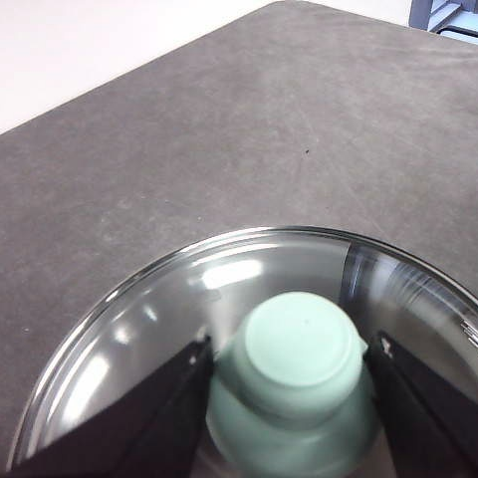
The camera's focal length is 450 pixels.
How far left or right should I steer the arm to line up with the lid at (208, 284) (mm)?
Answer:
Looks like 34 mm to the left.
How far to go forward till I'm level with the lid at (208, 284) (mm)?
Answer:
Close to 56 mm.
